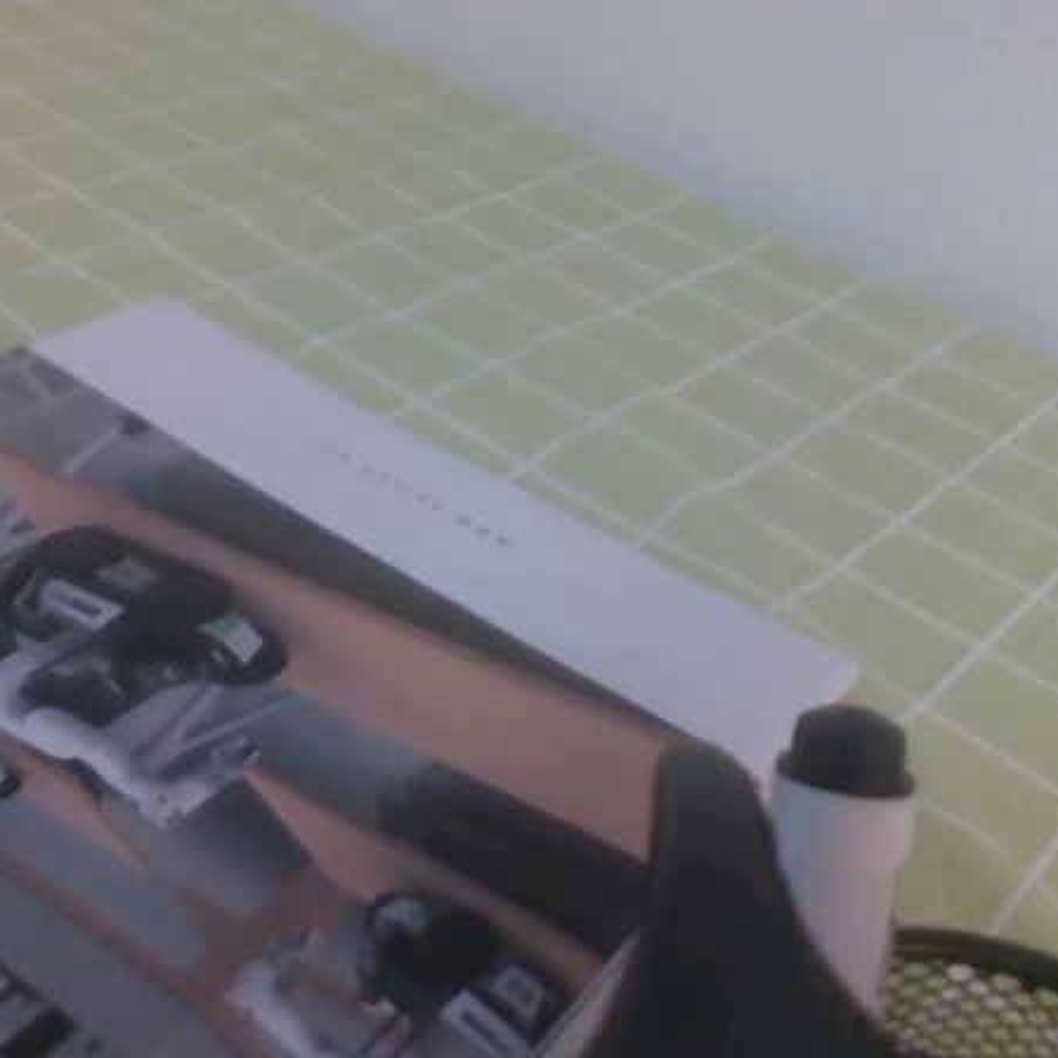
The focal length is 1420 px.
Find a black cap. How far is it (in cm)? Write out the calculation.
Location: (846, 749)
Endpoints: (792, 738), (905, 761)
Size in pixels = sqrt((905 - 792)**2 + (761 - 738)**2) = 115 px
Real size ~ 1.3 cm
Depth = focal length * real size / size in pixels = 1420 * 1.3 / 115 = 16.1 cm
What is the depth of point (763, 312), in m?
0.59
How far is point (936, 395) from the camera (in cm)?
55.5
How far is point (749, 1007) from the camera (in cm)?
7.3
